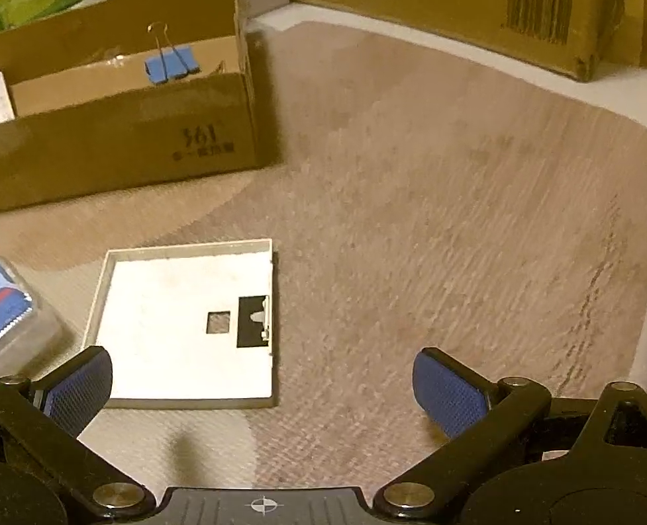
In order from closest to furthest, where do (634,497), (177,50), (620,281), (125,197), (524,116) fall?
(634,497), (620,281), (125,197), (524,116), (177,50)

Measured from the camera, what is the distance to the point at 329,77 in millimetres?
360

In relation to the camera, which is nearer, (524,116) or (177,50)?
(524,116)

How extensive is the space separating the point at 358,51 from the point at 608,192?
0.769ft

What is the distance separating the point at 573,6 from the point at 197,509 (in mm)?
396

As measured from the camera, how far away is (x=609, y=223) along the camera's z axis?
243 millimetres

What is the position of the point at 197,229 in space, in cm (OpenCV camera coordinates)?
(-6.8, -1.8, 26.1)

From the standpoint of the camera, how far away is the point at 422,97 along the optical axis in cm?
33.5

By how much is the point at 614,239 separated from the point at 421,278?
0.371 feet

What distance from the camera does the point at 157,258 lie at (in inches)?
9.68

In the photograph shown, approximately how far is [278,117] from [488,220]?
0.160 meters

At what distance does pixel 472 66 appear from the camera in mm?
363

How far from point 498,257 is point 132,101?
206 mm

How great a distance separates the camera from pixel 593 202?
253 mm

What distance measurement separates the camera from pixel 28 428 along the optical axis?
67mm

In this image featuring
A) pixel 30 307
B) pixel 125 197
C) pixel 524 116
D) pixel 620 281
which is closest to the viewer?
pixel 30 307

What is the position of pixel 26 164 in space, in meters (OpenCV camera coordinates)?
(-0.177, -0.058, 0.254)

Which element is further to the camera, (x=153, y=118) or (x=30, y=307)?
(x=153, y=118)

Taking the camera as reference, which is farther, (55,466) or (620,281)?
(620,281)

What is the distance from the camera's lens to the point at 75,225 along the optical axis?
0.267 metres

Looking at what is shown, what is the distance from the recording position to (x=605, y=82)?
34.4 cm

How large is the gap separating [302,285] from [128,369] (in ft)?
0.291

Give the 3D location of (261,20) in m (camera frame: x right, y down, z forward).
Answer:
(-0.057, -0.241, 0.450)
